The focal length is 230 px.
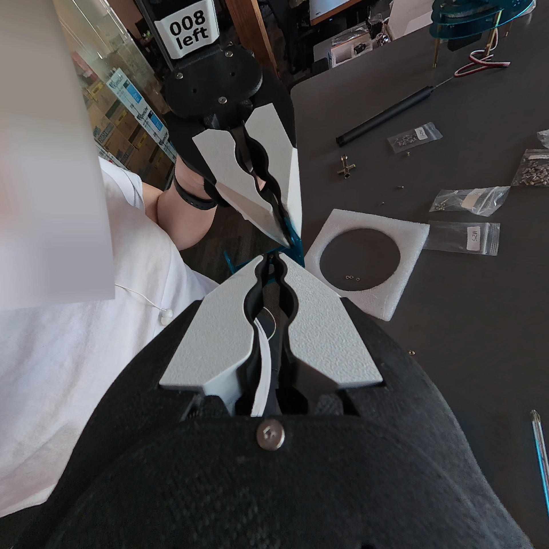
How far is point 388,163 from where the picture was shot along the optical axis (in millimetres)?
334

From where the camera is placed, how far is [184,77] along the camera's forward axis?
168 mm

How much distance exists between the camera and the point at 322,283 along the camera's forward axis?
0.10 metres

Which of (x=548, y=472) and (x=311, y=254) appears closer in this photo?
(x=548, y=472)

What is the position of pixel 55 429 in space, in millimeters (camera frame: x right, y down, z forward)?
(-173, 122, 182)

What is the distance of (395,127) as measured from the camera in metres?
0.36

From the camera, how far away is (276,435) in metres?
0.05

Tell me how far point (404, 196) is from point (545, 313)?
0.588 feet

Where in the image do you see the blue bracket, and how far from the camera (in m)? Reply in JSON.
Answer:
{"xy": [294, 237], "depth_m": 0.142}

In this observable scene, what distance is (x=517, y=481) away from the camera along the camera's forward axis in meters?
0.15

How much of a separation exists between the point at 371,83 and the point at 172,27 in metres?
0.45

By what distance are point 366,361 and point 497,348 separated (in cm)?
20.1

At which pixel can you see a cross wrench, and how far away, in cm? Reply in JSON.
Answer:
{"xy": [345, 167], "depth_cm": 35.3}

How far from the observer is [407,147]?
33.4cm

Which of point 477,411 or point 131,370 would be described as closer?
point 131,370

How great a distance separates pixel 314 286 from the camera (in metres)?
0.10

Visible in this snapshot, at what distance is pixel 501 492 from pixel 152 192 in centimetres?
50.6

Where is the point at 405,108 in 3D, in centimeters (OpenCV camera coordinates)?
(21.0, -26.5, 36.8)

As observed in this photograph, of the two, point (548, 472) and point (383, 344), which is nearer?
point (383, 344)
